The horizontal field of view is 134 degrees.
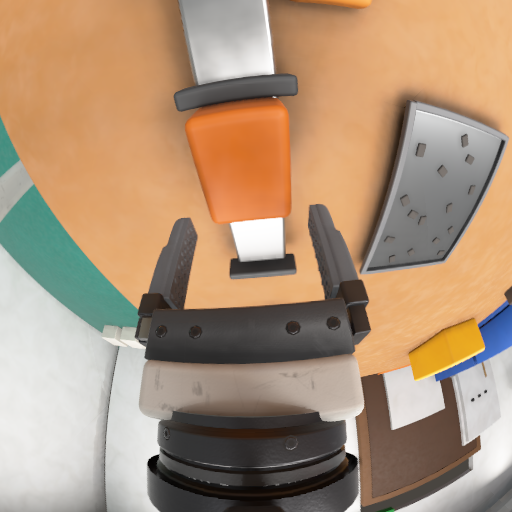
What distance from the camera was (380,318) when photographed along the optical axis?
1.561 ft

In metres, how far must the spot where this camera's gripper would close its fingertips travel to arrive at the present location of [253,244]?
0.099

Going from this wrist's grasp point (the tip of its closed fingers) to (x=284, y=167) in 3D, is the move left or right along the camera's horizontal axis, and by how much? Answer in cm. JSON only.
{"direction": "right", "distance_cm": 1.9}

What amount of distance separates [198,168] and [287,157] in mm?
50

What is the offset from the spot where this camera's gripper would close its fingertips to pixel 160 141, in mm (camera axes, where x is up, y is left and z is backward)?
(79, 80, -33)

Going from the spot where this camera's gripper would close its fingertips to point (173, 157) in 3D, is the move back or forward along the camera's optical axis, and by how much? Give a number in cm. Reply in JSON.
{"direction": "forward", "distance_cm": 4.6}

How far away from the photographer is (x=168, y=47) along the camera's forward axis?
0.100m

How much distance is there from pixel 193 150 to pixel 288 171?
0.054 metres

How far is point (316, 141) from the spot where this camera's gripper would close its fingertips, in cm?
10.3

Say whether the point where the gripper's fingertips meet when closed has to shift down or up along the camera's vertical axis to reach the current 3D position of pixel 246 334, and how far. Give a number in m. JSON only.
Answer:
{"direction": "down", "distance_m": 0.045}

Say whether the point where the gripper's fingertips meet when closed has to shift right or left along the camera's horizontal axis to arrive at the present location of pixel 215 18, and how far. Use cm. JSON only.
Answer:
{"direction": "left", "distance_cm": 2.1}

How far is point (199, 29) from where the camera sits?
7.9 centimetres

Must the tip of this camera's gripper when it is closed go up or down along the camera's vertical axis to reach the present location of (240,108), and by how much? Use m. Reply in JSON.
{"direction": "up", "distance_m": 0.053}

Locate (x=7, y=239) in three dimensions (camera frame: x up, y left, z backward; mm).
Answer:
(180, 2711, -1268)

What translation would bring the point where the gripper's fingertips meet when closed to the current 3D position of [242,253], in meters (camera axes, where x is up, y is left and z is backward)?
(-0.018, 0.011, -0.109)

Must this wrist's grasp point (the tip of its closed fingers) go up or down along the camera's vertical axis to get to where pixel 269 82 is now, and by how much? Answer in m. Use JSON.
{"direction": "up", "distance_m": 0.078}

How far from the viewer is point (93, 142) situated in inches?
5.89

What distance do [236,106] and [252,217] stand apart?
0.070 meters

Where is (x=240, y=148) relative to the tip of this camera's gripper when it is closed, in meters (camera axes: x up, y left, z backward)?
(0.035, 0.005, 0.024)

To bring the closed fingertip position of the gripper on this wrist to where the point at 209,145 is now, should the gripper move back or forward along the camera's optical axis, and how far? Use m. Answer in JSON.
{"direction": "back", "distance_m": 0.026}
